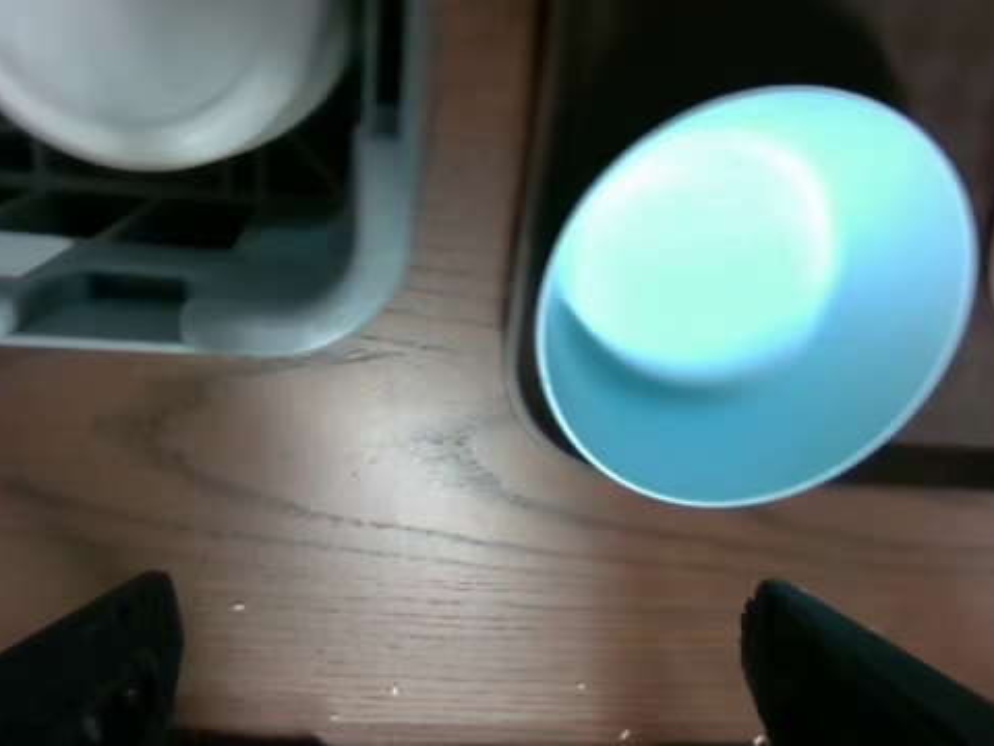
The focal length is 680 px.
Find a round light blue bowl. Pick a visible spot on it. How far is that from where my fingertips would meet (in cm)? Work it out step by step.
Where the fingertips would meet: pixel (458, 612), depth ≈ 9.5 cm
Round light blue bowl: pixel (711, 444), depth ≈ 22.3 cm
Ahead = object depth − fingertip depth = 22.3 − 9.5 = 12.8 cm
Right of the fingertips ≈ 8.3 cm
Down from the fingertips ≈ -1.0 cm
Distance = √(ahead² + right² + down²) = √(12.8² + 8.3² + (-1.0)²) = 15.3 cm
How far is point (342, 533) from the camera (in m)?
0.260
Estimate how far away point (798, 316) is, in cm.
22.9
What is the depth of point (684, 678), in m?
0.305
